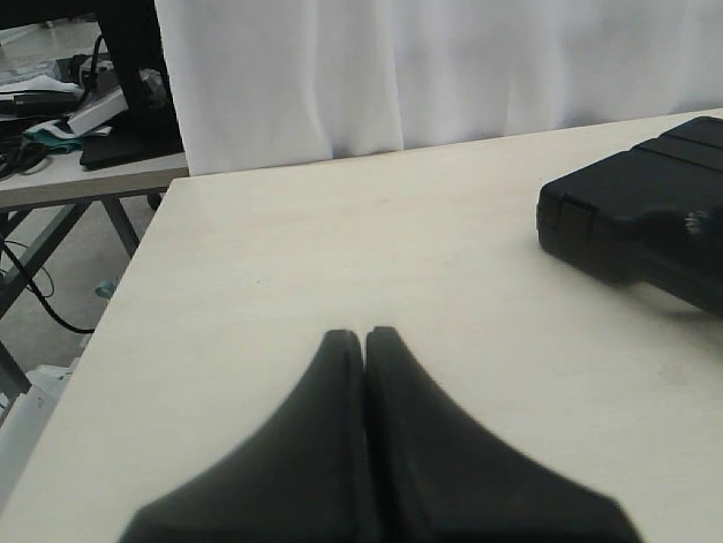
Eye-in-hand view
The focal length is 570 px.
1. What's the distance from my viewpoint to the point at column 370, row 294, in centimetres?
45.3 centimetres.
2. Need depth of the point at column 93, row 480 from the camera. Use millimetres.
340 millimetres.
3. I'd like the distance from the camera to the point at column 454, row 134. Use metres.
0.671 metres.
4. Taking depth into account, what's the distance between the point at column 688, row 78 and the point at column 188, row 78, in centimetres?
57.3 centimetres.
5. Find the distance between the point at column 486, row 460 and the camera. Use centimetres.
6.8 centimetres.
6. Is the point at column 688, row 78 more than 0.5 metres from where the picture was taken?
Yes.
